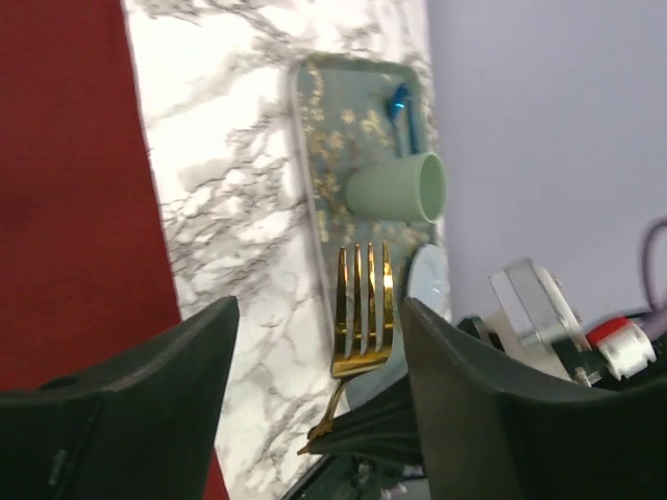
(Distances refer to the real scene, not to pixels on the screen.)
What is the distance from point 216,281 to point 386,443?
0.201 m

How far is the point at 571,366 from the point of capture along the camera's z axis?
0.185 meters

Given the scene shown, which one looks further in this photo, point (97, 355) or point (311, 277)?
point (311, 277)

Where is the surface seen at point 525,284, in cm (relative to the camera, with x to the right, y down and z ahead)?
(9.2, 1.4, 19.7)

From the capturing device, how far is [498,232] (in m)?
0.750

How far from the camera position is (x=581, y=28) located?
0.608 meters

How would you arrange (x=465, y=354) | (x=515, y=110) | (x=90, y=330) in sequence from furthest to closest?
1. (x=515, y=110)
2. (x=90, y=330)
3. (x=465, y=354)

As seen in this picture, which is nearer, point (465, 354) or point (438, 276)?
point (465, 354)

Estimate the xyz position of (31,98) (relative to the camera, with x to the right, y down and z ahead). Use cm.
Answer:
(-18.6, -9.6, 24.7)

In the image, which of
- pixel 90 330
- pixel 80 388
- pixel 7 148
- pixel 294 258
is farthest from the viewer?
pixel 294 258

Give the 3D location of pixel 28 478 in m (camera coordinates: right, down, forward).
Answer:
(-0.040, 0.029, 0.052)

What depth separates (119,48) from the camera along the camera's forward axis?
0.287m

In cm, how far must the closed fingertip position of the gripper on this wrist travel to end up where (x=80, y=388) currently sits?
8.8

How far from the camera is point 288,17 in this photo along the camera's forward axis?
1.393ft

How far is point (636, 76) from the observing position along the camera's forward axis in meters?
0.585

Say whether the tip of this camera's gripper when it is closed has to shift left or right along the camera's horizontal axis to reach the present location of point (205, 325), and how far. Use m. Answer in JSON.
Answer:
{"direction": "left", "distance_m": 0.029}

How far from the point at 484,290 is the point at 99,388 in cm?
79.7

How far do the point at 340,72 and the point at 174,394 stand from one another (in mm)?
479

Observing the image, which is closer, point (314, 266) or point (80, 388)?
point (80, 388)

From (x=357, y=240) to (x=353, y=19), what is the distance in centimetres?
28.4

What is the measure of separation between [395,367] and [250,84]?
447 mm

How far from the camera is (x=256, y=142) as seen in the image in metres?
0.397

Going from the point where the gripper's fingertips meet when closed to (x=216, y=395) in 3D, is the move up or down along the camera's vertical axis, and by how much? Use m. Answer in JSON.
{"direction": "down", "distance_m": 0.022}

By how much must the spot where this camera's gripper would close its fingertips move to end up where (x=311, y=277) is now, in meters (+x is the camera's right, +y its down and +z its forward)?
(-0.023, 0.007, 0.322)

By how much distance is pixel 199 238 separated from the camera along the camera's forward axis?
0.350 metres

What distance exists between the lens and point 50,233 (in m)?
0.257

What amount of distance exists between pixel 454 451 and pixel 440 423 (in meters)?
0.011
